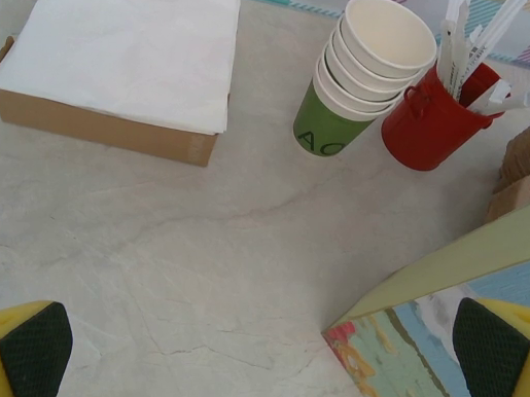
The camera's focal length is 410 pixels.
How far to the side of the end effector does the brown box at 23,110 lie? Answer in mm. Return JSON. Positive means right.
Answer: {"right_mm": -217}
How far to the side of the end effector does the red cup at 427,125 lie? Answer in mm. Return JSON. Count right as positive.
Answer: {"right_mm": 190}
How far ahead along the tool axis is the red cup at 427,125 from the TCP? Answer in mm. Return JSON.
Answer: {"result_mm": 359}
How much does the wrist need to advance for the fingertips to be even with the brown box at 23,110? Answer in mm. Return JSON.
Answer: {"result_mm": 287}
